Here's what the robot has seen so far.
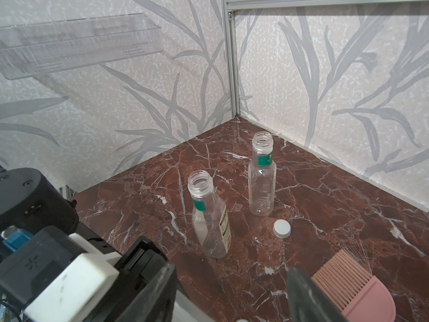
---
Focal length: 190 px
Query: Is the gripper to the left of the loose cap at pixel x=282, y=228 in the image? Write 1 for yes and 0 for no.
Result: 1
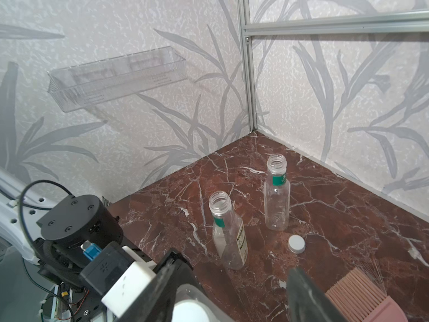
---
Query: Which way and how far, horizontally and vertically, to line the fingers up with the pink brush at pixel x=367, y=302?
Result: Right 10.2 in, down 11.1 in
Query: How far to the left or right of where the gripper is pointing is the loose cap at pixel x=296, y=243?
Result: Right 6.3 in
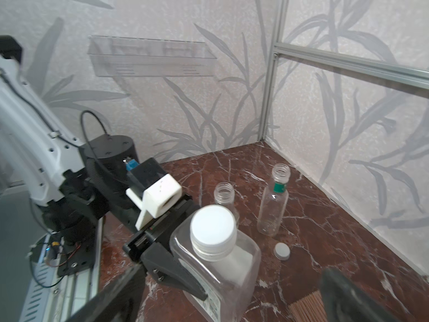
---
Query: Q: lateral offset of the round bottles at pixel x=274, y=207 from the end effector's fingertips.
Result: Right 4.2 in
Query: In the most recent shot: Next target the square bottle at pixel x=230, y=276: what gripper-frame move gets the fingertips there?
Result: Left 0.1 in, down 2.4 in, forward 1.6 in
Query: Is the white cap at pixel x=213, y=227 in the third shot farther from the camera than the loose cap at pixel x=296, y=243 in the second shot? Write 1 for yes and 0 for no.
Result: 0
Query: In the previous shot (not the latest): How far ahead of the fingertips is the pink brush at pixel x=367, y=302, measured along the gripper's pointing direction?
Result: 5.9 in
